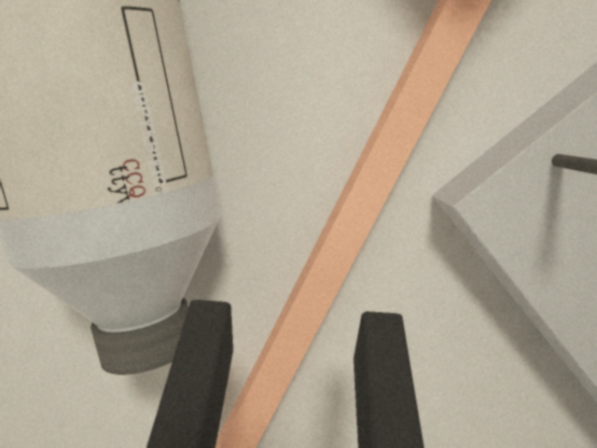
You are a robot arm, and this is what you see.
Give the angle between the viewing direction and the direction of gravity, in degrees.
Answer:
13 degrees
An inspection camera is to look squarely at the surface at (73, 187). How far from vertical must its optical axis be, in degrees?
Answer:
4 degrees
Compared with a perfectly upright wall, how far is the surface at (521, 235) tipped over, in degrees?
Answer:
90 degrees
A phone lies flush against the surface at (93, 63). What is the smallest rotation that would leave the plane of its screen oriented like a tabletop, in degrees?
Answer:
24 degrees
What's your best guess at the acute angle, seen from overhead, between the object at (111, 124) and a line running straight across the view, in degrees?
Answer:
81 degrees
